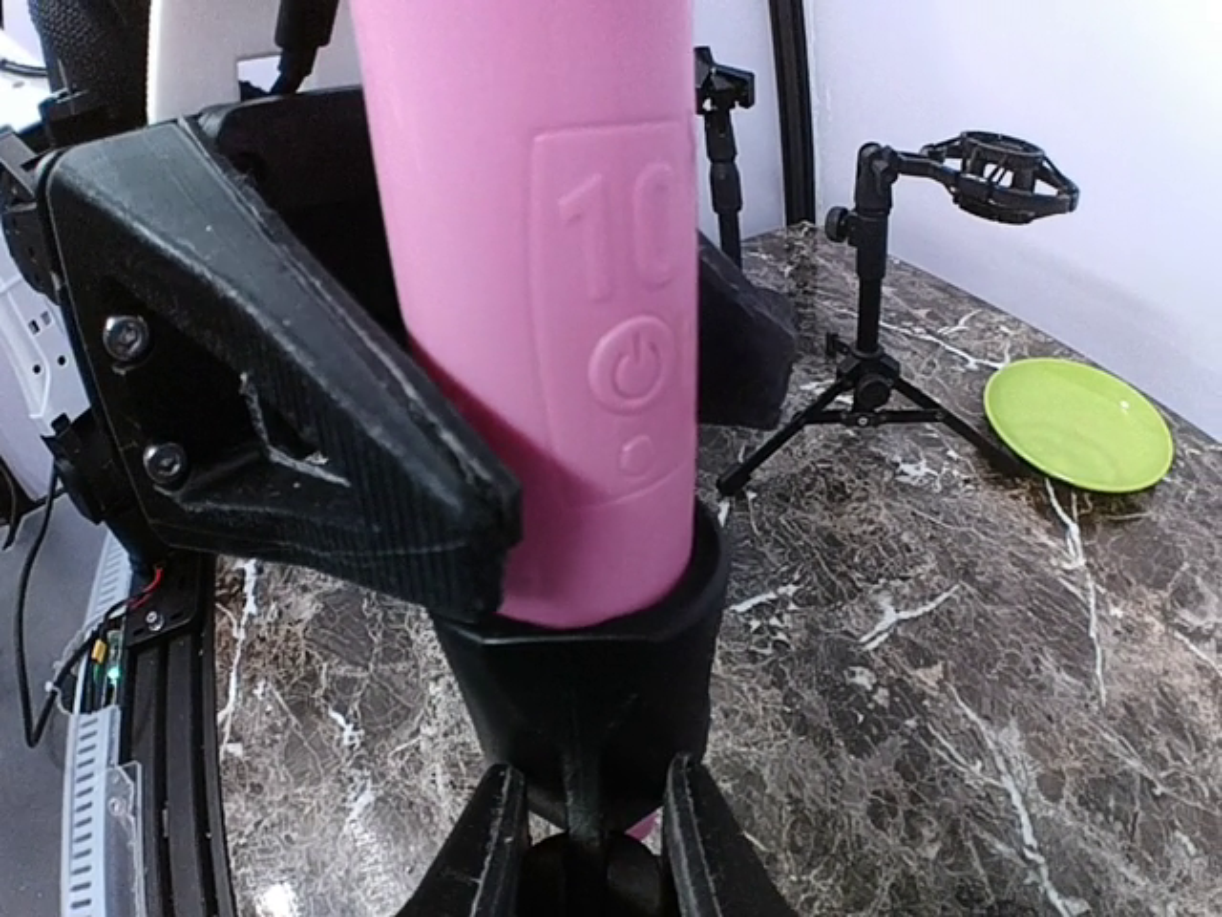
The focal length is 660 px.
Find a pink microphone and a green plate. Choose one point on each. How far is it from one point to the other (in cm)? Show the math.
Pink microphone: pixel (531, 128), depth ≈ 4.8 cm
Green plate: pixel (1066, 415), depth ≈ 39.1 cm
Offset across the image ≈ 35.0 cm
Depth offset = 39.1 - 4.8 = 34.3 cm
Total distance = √(offset across the image² + depth offset²) = √(35.0² + 34.3²) = 49.0 cm
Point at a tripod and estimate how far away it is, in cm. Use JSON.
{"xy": [990, 157], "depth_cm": 28.9}
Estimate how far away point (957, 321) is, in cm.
51.9
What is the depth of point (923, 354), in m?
0.487
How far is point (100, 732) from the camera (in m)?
0.316
